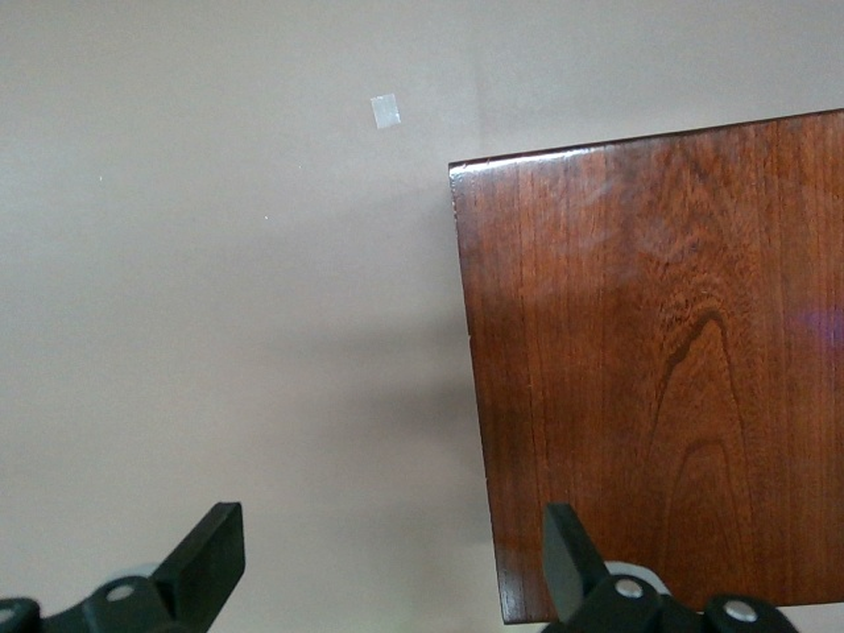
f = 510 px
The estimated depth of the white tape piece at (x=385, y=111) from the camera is 511 millimetres.
